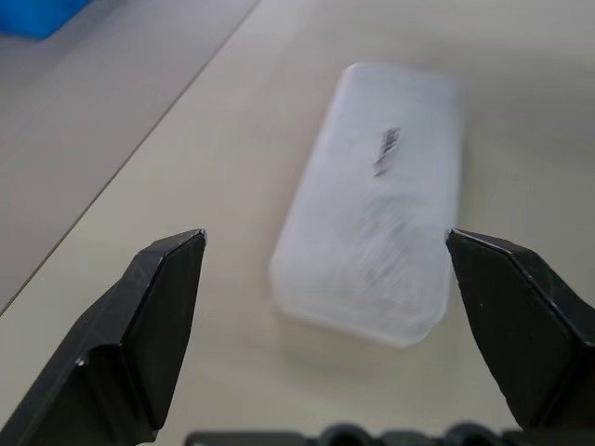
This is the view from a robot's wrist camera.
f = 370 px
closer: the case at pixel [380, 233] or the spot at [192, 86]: The case at pixel [380, 233].
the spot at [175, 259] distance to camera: 0.078 m.
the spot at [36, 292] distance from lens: 0.209 m.
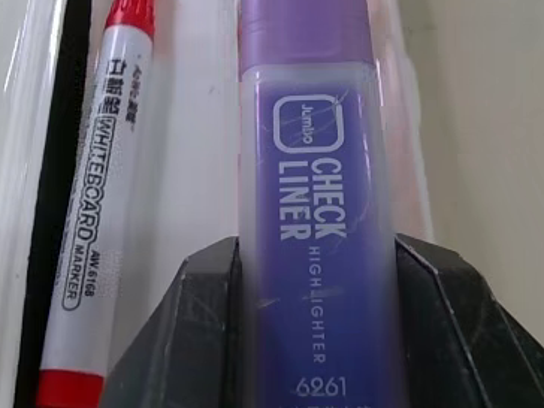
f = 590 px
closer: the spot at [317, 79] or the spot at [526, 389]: The spot at [526, 389].
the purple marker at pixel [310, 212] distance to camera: 0.087 m.
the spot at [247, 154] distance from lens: 0.095 m.
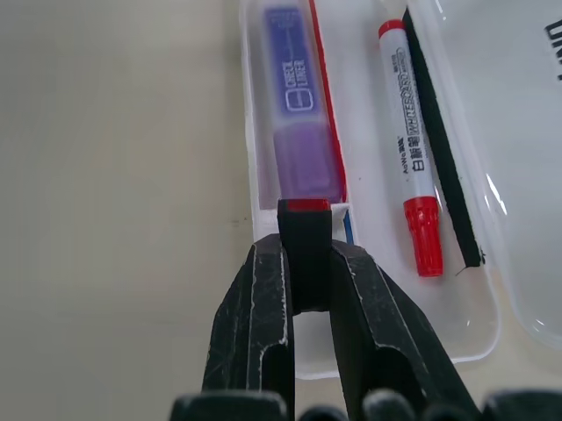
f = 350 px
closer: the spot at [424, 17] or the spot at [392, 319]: The spot at [392, 319].
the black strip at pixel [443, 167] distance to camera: 0.151 m.
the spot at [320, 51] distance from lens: 0.165 m.
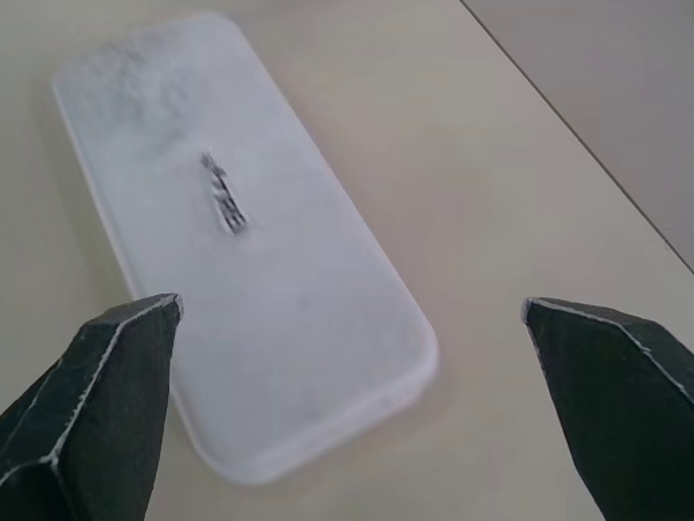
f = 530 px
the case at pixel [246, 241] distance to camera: 0.213 m.
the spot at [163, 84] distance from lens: 0.249 m.
